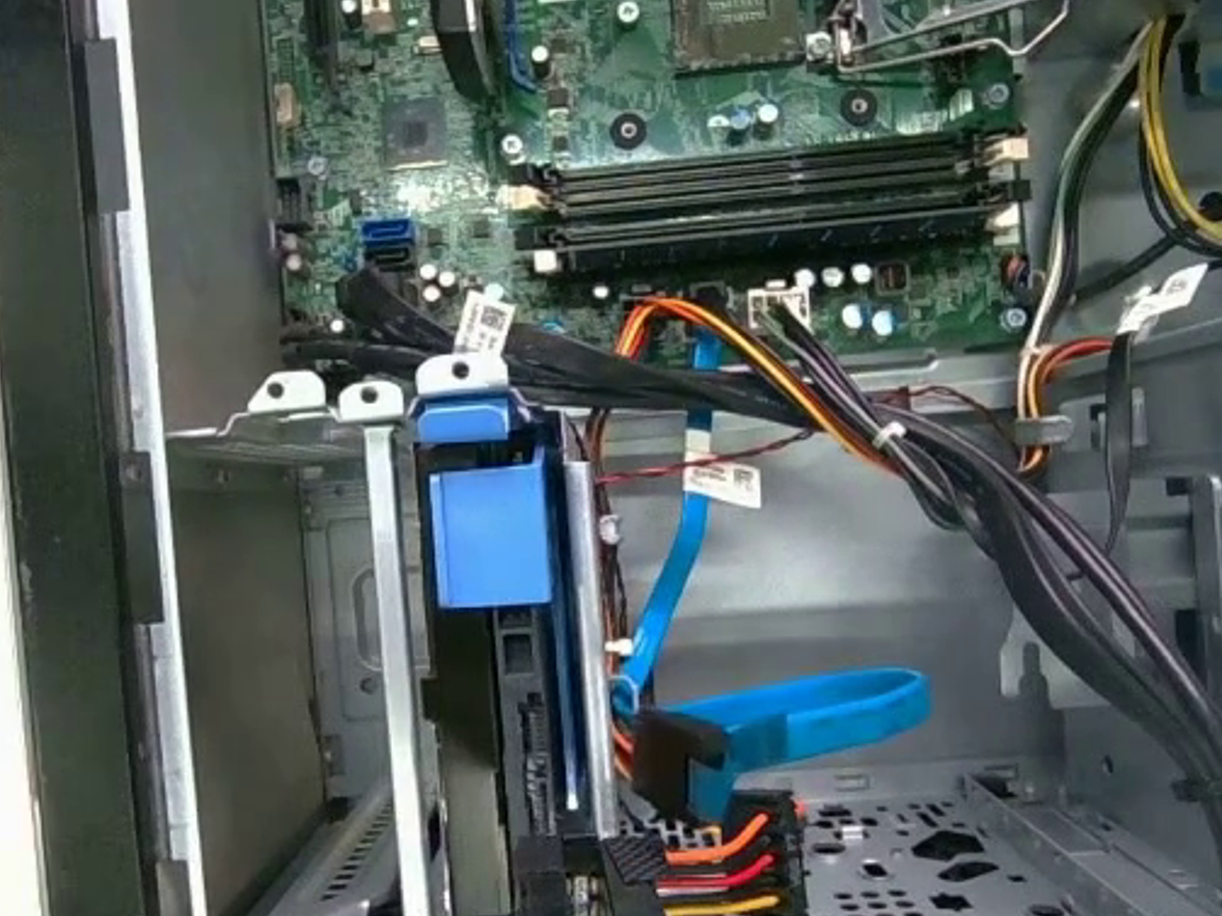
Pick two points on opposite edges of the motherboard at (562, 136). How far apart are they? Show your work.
Physical span ≈ 24.3 cm
Edges: (273, 136), (1019, 136)
Span in the image = 1019 - 273 = 746 px
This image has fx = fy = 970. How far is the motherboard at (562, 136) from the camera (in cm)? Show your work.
Depth = focal length · physical span / span in the image = 970 · 24.3 / 746 = 31.6 cm
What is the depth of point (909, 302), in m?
0.315
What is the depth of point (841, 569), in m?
0.337
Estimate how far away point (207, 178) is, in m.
0.266
